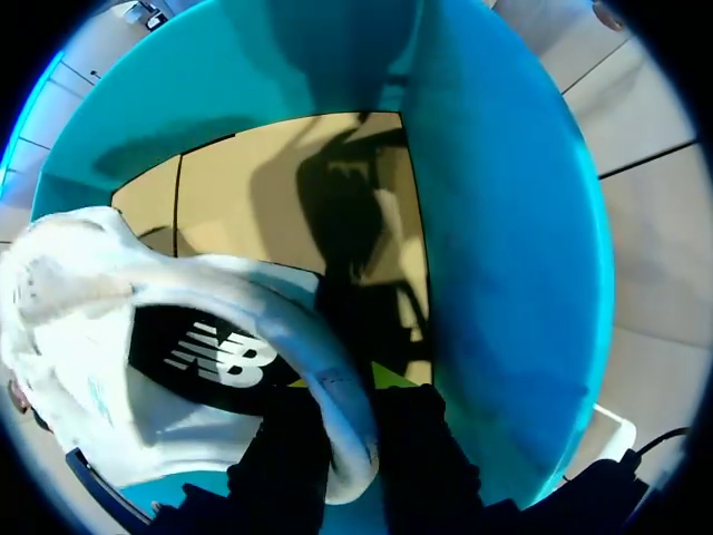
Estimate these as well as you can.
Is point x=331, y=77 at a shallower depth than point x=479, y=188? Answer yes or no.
No
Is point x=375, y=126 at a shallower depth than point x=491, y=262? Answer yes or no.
No
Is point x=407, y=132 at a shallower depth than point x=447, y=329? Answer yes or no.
No
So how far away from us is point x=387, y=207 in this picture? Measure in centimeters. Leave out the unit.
16.7
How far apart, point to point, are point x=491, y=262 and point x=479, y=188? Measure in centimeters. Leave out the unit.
3.0
